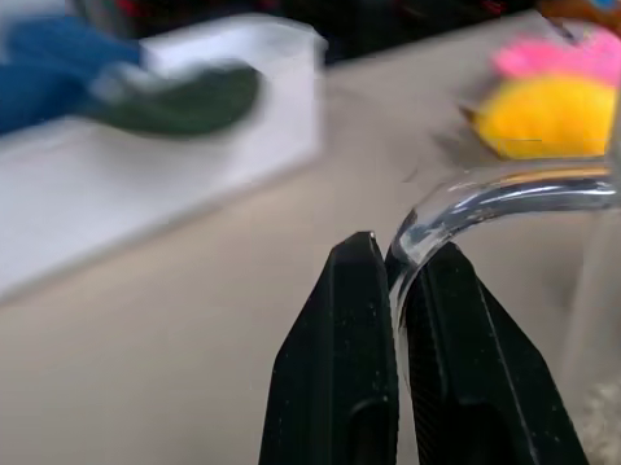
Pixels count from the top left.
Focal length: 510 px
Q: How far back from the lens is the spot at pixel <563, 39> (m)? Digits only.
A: 0.373
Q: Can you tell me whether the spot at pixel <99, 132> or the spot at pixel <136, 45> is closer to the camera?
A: spot at pixel <99, 132>
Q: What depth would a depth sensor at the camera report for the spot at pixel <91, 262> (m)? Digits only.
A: 0.298
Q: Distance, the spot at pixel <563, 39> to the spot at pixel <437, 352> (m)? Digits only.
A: 0.392
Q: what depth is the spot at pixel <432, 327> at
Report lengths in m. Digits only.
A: 0.068
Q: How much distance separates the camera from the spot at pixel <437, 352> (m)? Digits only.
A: 0.064
